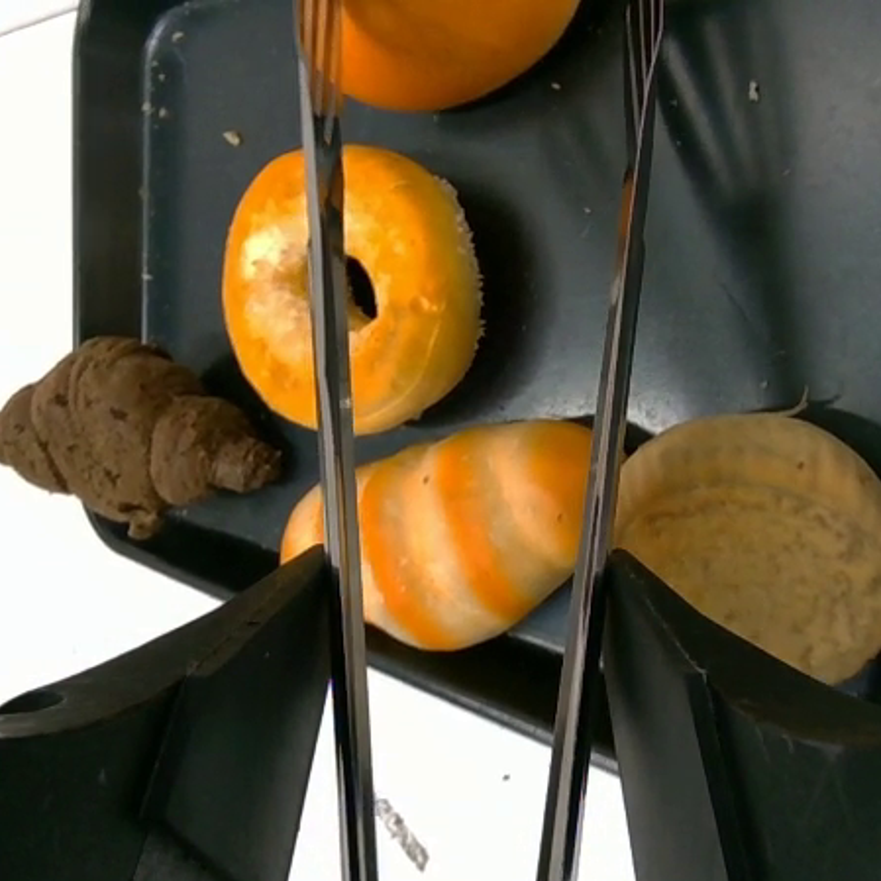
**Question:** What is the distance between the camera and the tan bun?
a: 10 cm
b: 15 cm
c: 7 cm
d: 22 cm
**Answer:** b

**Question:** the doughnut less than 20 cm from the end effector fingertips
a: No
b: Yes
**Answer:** b

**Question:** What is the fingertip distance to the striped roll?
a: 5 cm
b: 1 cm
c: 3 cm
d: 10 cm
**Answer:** a

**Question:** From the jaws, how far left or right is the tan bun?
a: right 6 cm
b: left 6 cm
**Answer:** a

